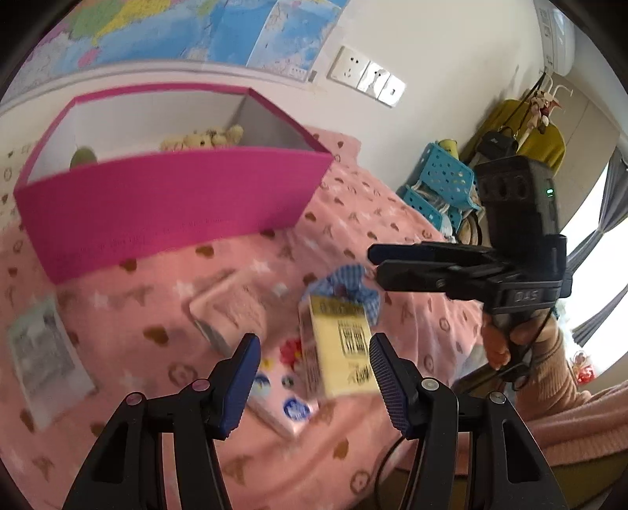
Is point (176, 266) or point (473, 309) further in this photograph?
point (473, 309)

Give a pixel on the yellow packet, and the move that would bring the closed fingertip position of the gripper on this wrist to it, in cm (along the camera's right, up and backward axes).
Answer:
[342, 349], offset (1.8, -1.2, -1.7)

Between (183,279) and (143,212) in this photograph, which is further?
(183,279)

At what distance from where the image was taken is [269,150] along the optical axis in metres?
0.172

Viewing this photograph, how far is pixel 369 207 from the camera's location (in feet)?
1.308

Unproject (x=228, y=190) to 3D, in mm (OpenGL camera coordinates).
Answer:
(-71, 69, -181)

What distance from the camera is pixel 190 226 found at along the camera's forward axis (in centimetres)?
18.7

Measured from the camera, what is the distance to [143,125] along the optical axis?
0.235m

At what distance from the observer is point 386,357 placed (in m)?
0.094

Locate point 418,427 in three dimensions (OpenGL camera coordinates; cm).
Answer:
(3.3, -4.8, -6.0)

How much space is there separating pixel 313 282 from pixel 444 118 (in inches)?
33.47

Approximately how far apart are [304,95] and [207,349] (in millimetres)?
469

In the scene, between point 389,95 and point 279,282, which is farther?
point 389,95

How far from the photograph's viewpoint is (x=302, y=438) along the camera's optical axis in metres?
0.139

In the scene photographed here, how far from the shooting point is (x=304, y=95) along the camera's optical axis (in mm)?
382

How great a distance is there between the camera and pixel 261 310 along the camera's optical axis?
18.8 centimetres

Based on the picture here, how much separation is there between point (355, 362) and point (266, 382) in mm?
57

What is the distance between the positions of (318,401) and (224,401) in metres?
0.092
